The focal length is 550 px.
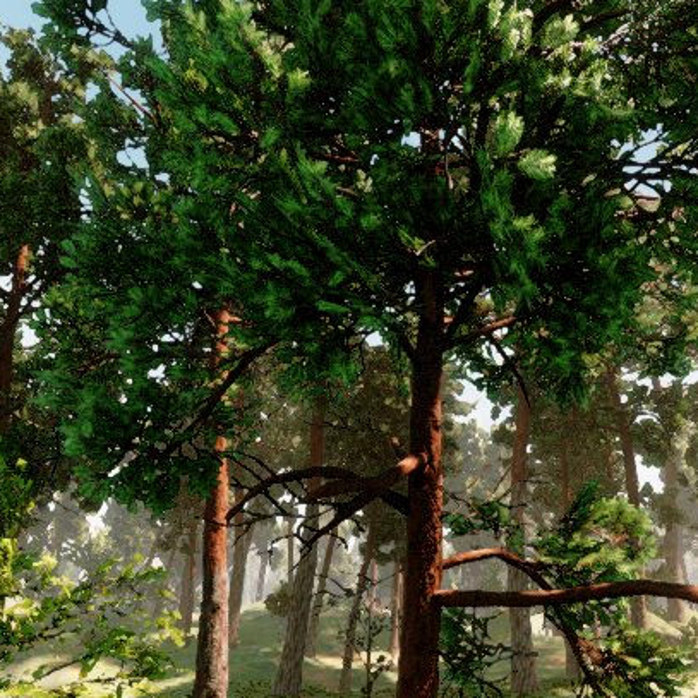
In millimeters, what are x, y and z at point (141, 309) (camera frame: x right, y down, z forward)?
(-1852, -332, 4846)

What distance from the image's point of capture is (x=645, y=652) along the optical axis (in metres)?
6.62

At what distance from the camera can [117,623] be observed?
6197 centimetres

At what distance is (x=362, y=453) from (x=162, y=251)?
33313 mm

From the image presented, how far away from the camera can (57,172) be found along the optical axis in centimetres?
1858

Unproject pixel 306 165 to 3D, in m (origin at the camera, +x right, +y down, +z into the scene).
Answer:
(-0.22, -0.88, 2.77)

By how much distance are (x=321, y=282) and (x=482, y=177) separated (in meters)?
0.96

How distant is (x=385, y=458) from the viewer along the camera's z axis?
35981mm

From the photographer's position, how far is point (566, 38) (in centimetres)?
332

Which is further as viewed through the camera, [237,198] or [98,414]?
[98,414]

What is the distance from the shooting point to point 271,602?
156 ft

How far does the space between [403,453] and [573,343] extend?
12.3 ft

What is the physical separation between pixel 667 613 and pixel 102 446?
73453 mm

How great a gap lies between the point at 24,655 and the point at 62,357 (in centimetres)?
4471

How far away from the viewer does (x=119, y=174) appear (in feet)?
74.6

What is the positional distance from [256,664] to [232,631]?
12.7 meters

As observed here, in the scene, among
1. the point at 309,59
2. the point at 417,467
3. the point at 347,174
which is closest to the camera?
the point at 417,467

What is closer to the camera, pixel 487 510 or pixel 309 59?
pixel 309 59

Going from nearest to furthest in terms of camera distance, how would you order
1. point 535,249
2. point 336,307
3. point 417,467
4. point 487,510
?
point 336,307 → point 535,249 → point 417,467 → point 487,510

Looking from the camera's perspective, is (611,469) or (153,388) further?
(611,469)

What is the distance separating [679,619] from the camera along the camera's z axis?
58768 millimetres

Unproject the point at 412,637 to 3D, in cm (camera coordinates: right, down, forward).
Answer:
(69, 317, 577)

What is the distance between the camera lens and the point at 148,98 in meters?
25.4
